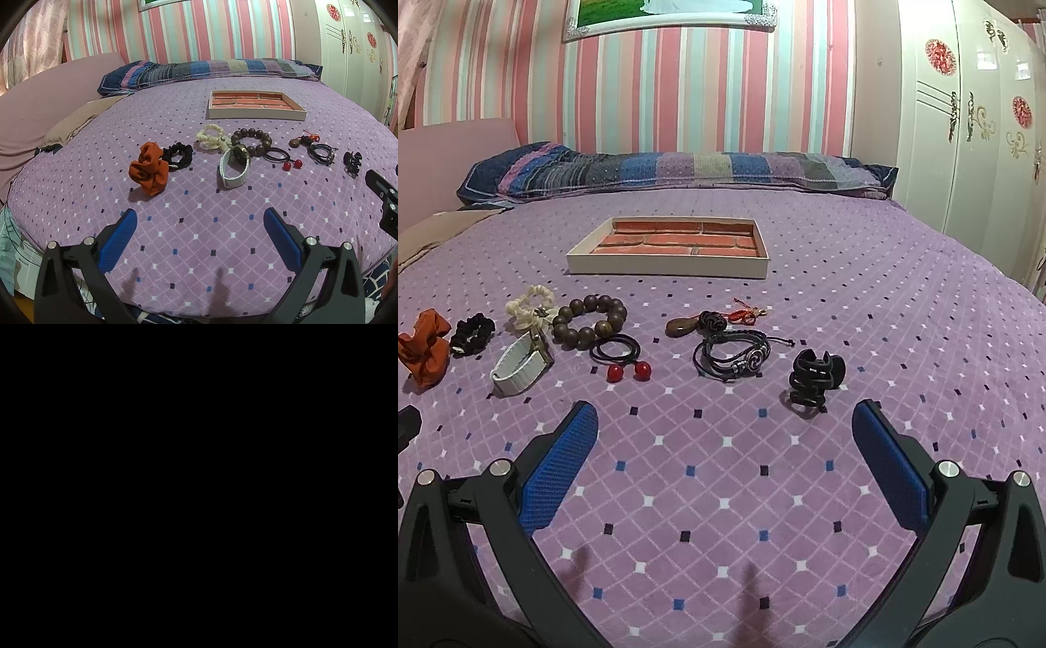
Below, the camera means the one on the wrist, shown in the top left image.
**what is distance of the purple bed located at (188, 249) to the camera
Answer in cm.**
18.4 centimetres or so.

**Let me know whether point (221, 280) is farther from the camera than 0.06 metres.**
Yes.

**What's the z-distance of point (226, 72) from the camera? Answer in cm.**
Estimated at 109.0 centimetres.

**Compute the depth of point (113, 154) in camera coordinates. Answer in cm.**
About 36.5 centimetres from the camera.

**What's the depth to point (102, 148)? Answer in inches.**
It's about 16.1 inches away.

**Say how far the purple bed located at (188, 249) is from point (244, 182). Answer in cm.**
Just about 13.9 centimetres.

